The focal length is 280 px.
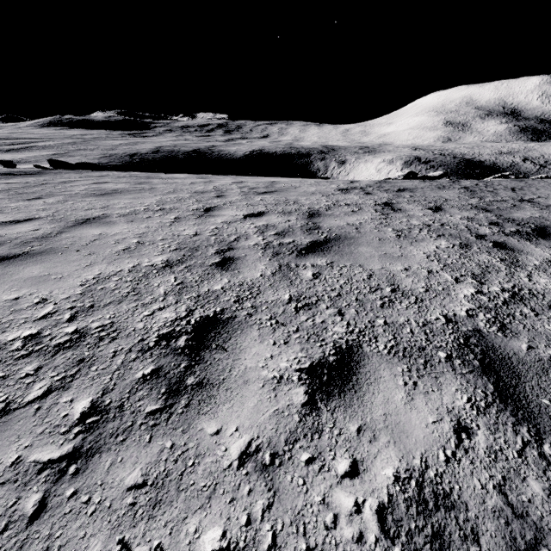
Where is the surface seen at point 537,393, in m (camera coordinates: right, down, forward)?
(1.68, 0.76, 1.76)

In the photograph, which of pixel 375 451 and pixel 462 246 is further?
pixel 462 246

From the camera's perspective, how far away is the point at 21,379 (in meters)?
1.78

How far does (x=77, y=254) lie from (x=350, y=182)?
28.0 feet

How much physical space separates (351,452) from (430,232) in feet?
14.1

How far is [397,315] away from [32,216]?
6.25 meters

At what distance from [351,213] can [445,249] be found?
2.17 metres

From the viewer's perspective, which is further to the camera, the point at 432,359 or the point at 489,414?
the point at 432,359

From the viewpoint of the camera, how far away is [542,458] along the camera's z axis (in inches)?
55.4

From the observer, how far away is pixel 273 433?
1.49 metres

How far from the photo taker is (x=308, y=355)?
2.02m

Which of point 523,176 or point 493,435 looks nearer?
point 493,435

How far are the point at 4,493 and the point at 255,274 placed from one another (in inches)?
93.6

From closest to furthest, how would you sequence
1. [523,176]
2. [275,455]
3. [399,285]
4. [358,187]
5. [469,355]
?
[275,455]
[469,355]
[399,285]
[358,187]
[523,176]

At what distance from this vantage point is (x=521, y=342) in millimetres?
2205

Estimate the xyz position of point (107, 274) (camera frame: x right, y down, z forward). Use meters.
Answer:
(-1.88, -0.01, 3.08)

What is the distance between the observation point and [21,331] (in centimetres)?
219

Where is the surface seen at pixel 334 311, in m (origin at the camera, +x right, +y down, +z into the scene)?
(0.54, 0.33, 2.53)

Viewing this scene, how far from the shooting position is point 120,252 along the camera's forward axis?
3627 millimetres

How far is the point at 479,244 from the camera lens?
13.8ft

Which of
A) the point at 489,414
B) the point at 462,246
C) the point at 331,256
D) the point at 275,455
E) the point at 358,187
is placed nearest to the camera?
the point at 275,455

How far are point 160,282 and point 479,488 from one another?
2880mm

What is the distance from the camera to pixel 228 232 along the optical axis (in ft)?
14.6
